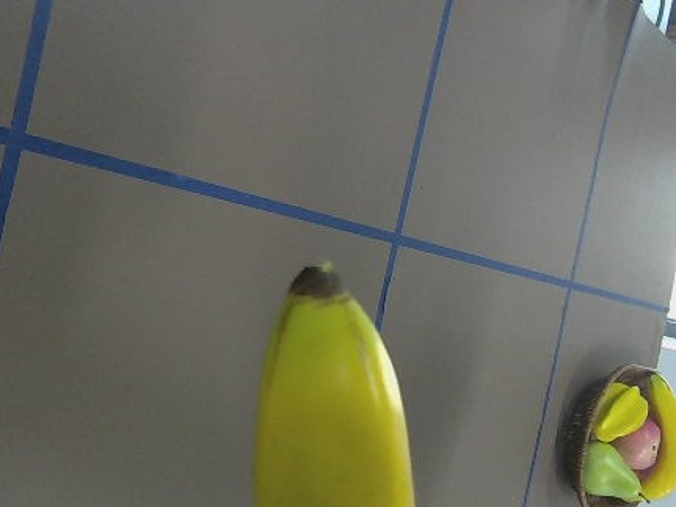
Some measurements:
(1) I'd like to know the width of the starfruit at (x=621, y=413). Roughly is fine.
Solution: 0.06 m
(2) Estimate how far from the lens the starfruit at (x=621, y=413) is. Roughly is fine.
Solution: 1.02 m
